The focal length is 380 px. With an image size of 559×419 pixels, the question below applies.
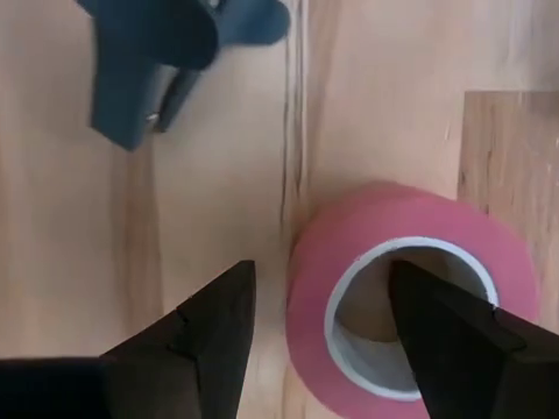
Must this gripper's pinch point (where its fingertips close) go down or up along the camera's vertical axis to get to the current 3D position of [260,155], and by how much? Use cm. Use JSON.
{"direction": "up", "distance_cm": 3.4}

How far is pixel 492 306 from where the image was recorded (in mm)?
73

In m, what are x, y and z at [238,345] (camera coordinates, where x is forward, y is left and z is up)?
(0.084, 0.009, -0.030)

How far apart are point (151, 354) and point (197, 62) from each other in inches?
2.08

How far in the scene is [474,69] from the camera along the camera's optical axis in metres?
0.102

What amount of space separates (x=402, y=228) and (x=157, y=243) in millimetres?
70

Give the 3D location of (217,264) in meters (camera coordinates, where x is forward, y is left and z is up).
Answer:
(0.114, 0.019, -0.017)

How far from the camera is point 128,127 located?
0.317ft

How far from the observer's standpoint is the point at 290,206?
11.0 centimetres

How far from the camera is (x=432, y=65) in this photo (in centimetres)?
10.2

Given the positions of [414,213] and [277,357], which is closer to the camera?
[414,213]

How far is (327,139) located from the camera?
0.106 m

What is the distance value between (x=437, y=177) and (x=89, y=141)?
3.95 inches

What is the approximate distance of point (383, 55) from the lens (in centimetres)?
10.2

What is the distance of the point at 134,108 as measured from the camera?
9.3 cm

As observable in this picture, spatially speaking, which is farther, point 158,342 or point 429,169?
point 429,169

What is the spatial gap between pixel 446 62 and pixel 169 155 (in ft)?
0.269

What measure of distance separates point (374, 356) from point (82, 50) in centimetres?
11.8

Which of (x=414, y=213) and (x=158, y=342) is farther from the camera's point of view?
(x=414, y=213)

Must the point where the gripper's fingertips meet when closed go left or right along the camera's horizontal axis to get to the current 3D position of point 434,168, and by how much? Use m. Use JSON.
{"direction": "right", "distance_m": 0.031}

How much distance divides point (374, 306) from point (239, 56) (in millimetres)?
82

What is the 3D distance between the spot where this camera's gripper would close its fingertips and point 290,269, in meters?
0.011

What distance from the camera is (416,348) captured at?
0.284 ft

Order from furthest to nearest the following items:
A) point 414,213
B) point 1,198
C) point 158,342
point 1,198
point 414,213
point 158,342

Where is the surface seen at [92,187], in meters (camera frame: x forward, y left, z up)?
(0.110, 0.054, 0.006)

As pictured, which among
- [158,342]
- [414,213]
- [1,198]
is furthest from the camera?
[1,198]

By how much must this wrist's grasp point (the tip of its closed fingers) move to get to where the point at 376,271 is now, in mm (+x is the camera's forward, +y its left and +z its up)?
(1, -14, 0)
